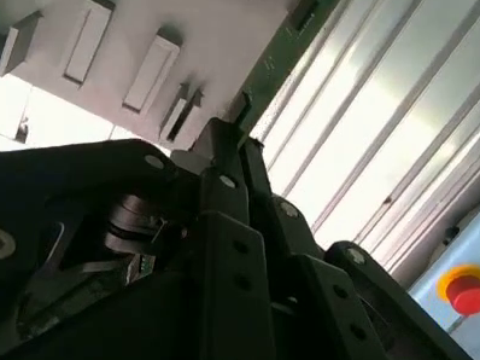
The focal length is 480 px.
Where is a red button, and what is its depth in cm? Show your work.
Position in the image: (468, 296)
Edges: (460, 277), (478, 312)
Span in pixels = √((478 - 460)² + (312 - 277)²) = 39 px
Physical span ≈ 2.8 cm
Depth = focal length · physical span / span in pixels = 480 · 2.8 / 39 = 34.5 cm
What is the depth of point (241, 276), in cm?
8.4
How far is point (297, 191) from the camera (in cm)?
37.6
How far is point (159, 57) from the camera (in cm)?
30.7
